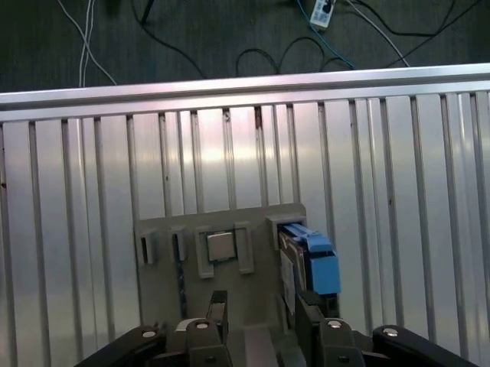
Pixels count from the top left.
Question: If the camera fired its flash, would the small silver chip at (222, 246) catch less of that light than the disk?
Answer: yes

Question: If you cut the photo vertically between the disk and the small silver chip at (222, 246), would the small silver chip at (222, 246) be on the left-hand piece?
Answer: yes

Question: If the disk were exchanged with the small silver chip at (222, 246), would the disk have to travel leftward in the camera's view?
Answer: yes

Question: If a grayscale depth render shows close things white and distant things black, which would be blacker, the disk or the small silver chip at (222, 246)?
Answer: the small silver chip

